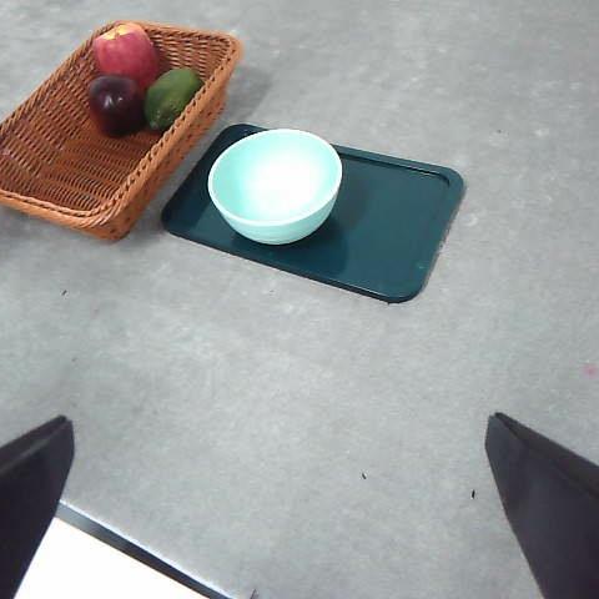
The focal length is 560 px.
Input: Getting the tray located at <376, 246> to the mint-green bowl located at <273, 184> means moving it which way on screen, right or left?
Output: Left
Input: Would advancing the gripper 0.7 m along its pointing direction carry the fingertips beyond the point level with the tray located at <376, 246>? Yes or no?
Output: Yes
